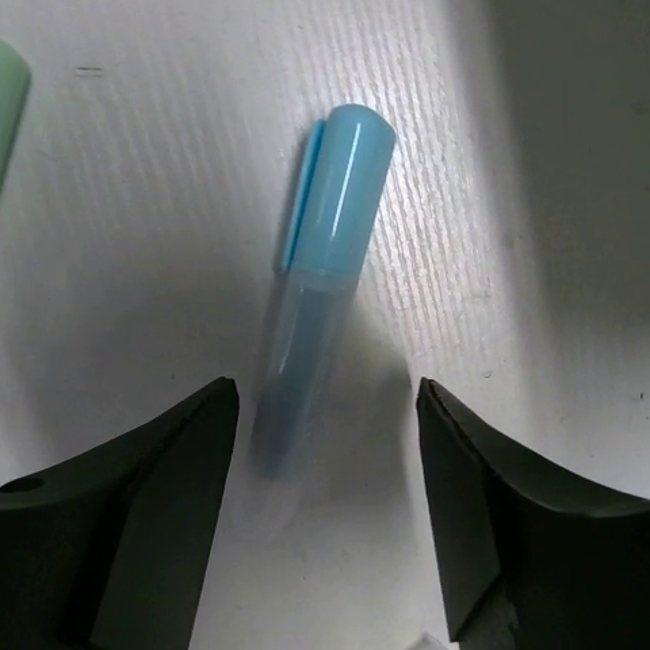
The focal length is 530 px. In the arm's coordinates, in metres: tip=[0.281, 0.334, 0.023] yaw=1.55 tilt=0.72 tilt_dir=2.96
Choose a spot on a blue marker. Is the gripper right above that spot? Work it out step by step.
Blue marker: at (350, 149)
Going straight down, the gripper lands at: (324, 386)
Offset right in the picture ≈ 0.005 m
Offset up in the picture ≈ 0.064 m
Picture right, in the arm's axes = (cos(yaw), sin(yaw)) = (cos(1.55), sin(1.55)) = (0.021, 1.000)
Picture up, in the arm's axes = (-sin(yaw), cos(yaw)) = (-1.000, 0.021)
Move = offset right · picture right + offset up · picture up = 0.005 · (0.021, 1.000) + 0.064 · (-1.000, 0.021) = (-0.064, 0.006) m
Goal = tip + move = (0.281, 0.334) + (-0.064, 0.006) = (0.217, 0.340) m
Length of the move = √((-0.064)² + 0.006²) = 0.064 m
Lined up (within 0.02 m)? 0.064 ≥ 0.02, so no
